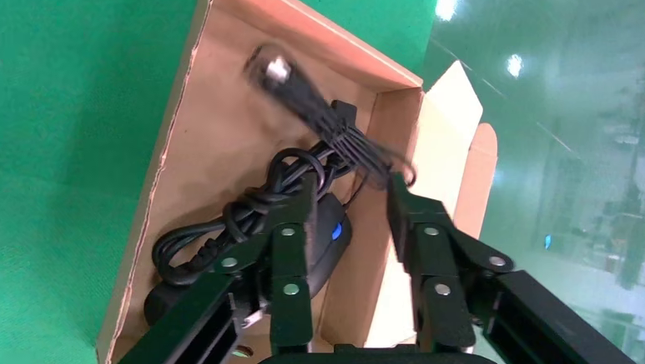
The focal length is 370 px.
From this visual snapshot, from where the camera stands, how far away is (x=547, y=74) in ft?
5.588

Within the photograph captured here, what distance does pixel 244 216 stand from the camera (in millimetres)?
252

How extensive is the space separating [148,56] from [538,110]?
1856 mm

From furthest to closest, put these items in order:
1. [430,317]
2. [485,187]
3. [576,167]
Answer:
[576,167] > [485,187] > [430,317]

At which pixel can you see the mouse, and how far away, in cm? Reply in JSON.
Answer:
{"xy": [334, 234], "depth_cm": 30.9}

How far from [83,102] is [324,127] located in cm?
15.0

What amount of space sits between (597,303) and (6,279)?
9.804 feet

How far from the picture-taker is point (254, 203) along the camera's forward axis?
25.4 cm

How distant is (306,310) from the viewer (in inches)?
3.41

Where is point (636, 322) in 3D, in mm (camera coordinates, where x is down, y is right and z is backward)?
(1048, 2332, -2610)

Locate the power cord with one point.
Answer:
(226, 220)

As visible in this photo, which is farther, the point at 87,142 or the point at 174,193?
the point at 174,193

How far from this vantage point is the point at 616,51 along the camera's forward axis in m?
2.120

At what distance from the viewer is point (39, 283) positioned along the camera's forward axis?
20.4cm

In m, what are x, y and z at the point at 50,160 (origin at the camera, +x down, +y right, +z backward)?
(-0.012, -0.149, -0.202)

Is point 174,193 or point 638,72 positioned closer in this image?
point 174,193

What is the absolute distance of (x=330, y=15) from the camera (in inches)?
11.77

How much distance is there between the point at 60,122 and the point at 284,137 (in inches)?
5.57

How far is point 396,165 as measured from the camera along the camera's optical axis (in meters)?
0.304
